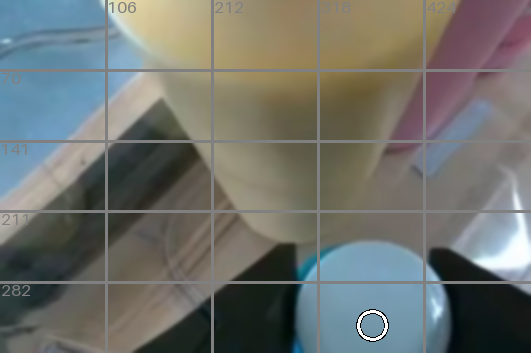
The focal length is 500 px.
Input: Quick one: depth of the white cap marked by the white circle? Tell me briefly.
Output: Close to 0.082 m.
